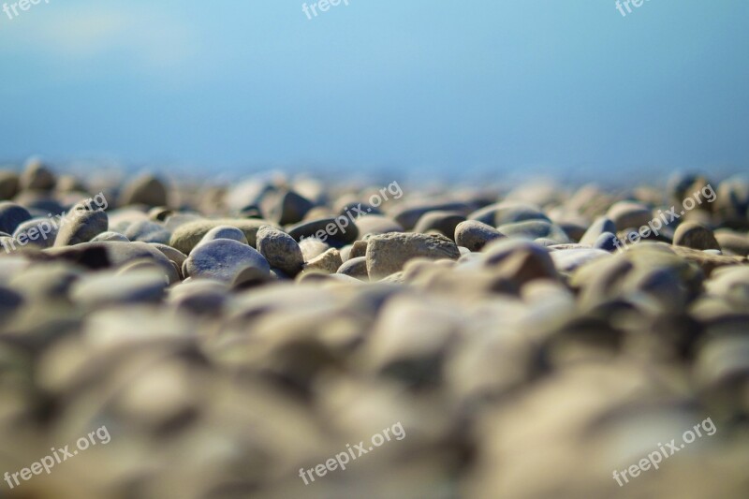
the large stone at (x=205, y=226) long side (centimeters): 7.9
the smooth round stone at (x=114, y=256) size along longest axis (centimeters): 7.6
the smooth round stone at (x=114, y=256) or the large stone at (x=205, y=226) in front: smooth round stone
